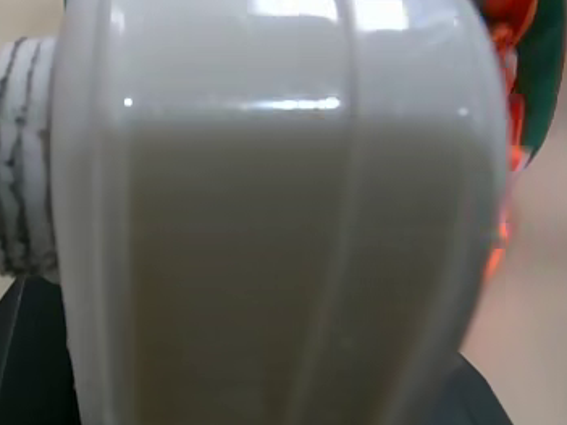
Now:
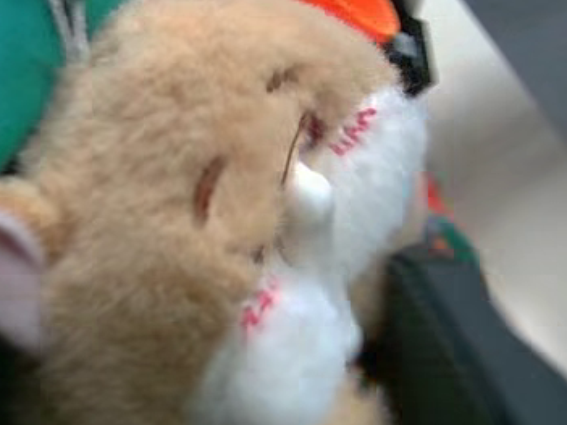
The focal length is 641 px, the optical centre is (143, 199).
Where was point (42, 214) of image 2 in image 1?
out of view
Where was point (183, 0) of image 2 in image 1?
out of view
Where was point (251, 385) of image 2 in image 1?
out of view
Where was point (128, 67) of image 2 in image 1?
out of view
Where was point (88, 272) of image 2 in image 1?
out of view
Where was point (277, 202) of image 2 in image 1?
out of view
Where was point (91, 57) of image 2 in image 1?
out of view
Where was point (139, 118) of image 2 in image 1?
out of view
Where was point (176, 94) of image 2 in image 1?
out of view
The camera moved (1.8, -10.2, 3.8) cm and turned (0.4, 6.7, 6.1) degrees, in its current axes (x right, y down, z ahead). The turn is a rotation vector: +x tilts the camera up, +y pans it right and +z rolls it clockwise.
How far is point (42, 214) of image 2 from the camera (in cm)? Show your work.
Same point in image 1: out of view, so can't triangulate
Estimated depth ≈ 6.6 cm
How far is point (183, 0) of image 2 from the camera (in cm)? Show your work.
Same point in image 1: out of view, so can't triangulate
Estimated depth ≈ 8.1 cm
